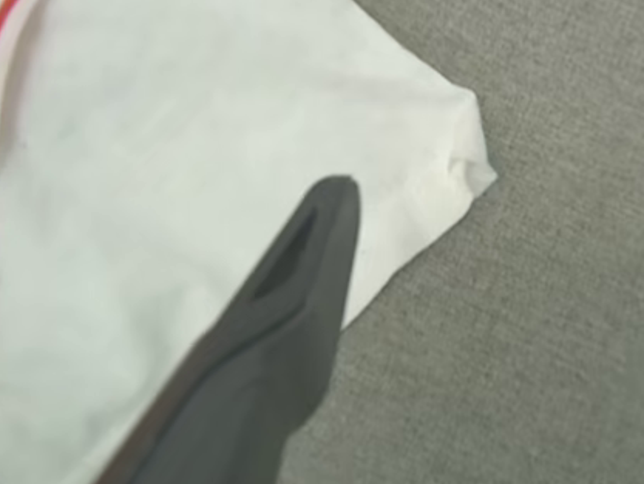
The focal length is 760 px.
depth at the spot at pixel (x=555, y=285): 19.4 centimeters.
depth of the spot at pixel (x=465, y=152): 19.2 centimeters.
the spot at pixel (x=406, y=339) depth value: 19.4 centimeters.
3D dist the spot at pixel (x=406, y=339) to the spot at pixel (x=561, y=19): 10.0 centimeters.
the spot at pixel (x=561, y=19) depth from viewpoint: 20.4 centimeters.
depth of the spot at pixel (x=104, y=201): 19.3 centimeters.
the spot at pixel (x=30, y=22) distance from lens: 19.3 centimeters.
